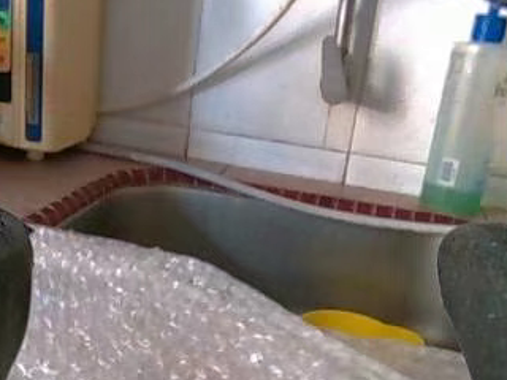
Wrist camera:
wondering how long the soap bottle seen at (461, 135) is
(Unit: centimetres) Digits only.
20.2
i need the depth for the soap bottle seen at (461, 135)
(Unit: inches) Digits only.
24.5
